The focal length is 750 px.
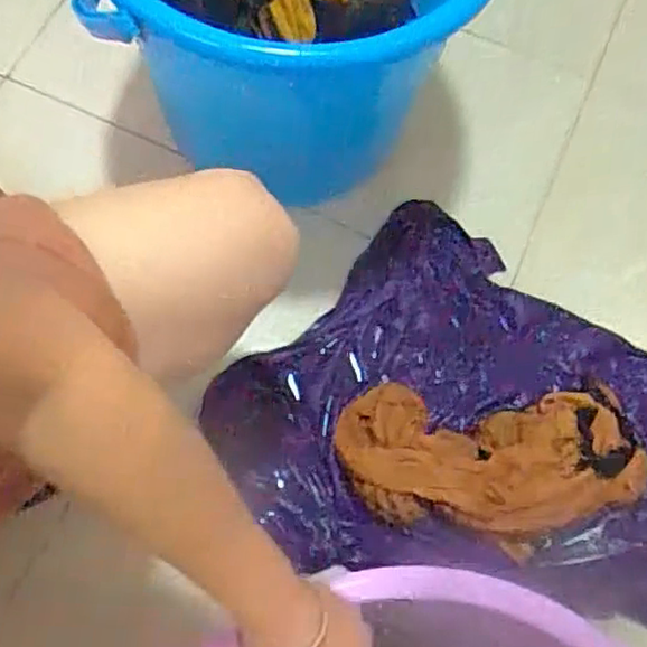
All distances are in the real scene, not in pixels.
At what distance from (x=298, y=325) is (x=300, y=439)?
115 millimetres

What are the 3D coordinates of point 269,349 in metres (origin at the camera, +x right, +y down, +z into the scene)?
(-0.052, 0.025, 0.719)

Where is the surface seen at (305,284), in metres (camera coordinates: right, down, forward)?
(-0.018, -0.037, 0.722)

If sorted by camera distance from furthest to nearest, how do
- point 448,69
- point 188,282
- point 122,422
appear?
point 448,69, point 188,282, point 122,422

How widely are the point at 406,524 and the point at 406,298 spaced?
0.712 feet

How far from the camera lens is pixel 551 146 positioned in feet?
2.70

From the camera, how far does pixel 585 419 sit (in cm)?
66.9

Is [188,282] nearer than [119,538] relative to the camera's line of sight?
Yes

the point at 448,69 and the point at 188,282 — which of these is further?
the point at 448,69

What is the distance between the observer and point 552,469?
2.121ft

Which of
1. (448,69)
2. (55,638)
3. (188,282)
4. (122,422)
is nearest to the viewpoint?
(122,422)

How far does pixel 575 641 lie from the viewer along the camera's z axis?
0.50 metres

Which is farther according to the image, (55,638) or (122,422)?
(55,638)

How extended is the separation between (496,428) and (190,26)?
0.43 metres

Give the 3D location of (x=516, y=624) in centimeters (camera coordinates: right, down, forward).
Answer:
(13.1, 20.4, 51.1)

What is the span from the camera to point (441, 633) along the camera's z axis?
1.680 ft

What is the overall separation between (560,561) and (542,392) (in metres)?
0.15

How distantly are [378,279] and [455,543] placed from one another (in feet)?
0.85

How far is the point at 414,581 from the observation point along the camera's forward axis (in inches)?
20.46

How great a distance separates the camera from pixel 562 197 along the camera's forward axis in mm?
815

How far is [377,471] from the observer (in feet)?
2.14

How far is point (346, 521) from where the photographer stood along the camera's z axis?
2.223 ft

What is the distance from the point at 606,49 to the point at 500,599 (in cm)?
62.8
